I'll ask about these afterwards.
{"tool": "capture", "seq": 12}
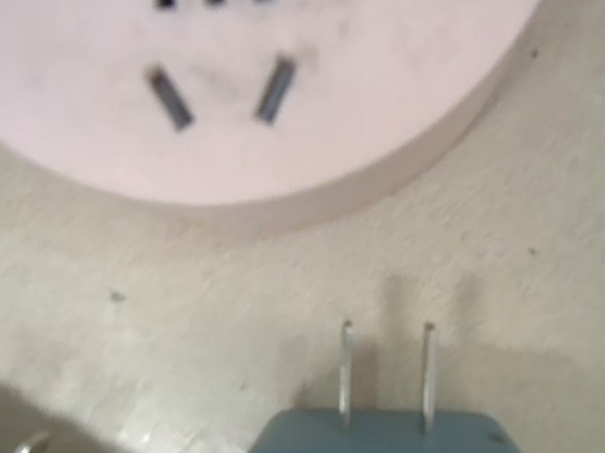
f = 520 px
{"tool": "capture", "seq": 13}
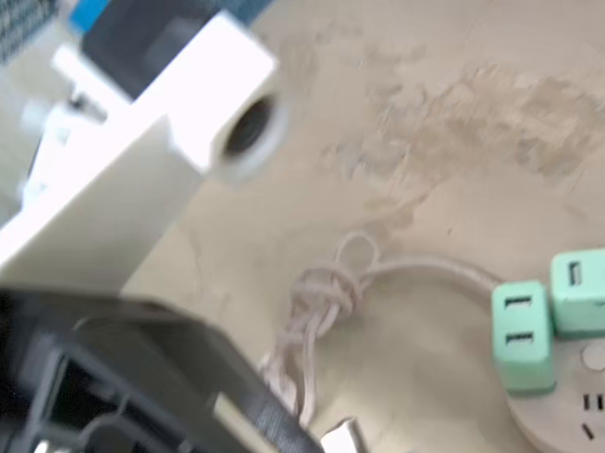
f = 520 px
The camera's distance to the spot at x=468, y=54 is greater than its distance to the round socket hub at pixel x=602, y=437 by 242 millimeters.
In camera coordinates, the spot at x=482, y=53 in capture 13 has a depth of 461 millimeters.
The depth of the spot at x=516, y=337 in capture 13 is 228 millimeters.
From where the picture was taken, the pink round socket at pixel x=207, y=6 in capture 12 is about 74 millimeters away.
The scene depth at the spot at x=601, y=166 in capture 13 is 345 millimeters.
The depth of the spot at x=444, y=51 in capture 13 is 483 millimeters.
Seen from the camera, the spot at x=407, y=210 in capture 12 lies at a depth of 95 millimeters.
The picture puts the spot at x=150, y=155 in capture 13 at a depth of 144 millimeters.
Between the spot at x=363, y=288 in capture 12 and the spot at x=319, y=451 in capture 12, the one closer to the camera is the spot at x=319, y=451 in capture 12.
